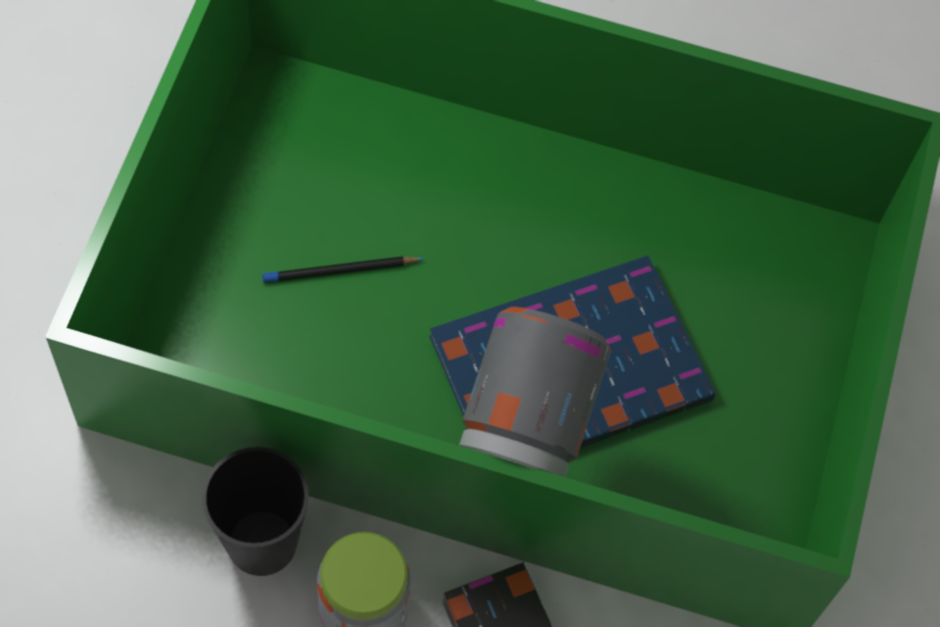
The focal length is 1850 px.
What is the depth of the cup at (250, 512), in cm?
148.3
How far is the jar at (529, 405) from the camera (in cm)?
133.5
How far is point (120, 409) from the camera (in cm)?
142.8
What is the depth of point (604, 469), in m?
1.50
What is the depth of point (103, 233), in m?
1.38
